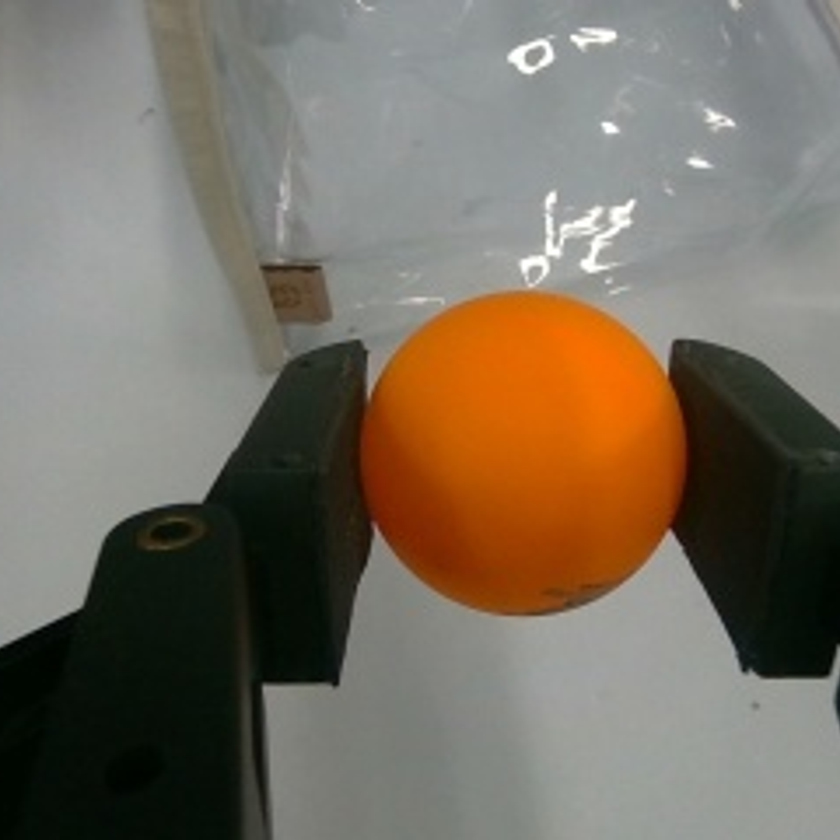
The orange ball at (523, 453) is roughly 4 cm across.
The photo places the orange ball at (523, 453) at a depth of 9 cm.
